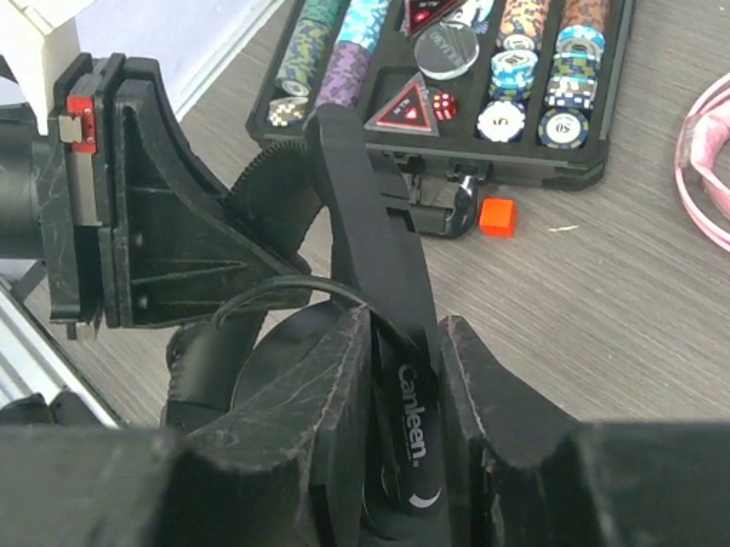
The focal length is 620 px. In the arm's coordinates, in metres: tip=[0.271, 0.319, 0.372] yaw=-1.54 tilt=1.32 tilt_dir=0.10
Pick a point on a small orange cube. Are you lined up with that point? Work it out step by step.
Small orange cube: pixel (496, 220)
Going straight down, the gripper lands at: (408, 334)
Error right in the picture ≈ -0.014 m, ignoring height (the point only appears right of the landing spot because of the viewpoint)
Error up in the picture ≈ 0.197 m
Picture right, in the arm's axes = (cos(yaw), sin(yaw)) = (cos(-1.54), sin(-1.54)) = (0.031, -1.000)
Picture up, in the arm's axes = (-sin(yaw), cos(yaw)) = (1.000, 0.031)
Move = error right × picture right + error up × picture up = -0.014 × (0.031, -1.000) + 0.197 × (1.000, 0.031) = (0.197, 0.020) m
Goal = tip + move = (0.271, 0.319) + (0.197, 0.020) = (0.468, 0.339) m
Distance to move = √(0.197² + 0.020²) = 0.198 m
Lined up (within 0.02 m)? 0.198 ≥ 0.02, so no
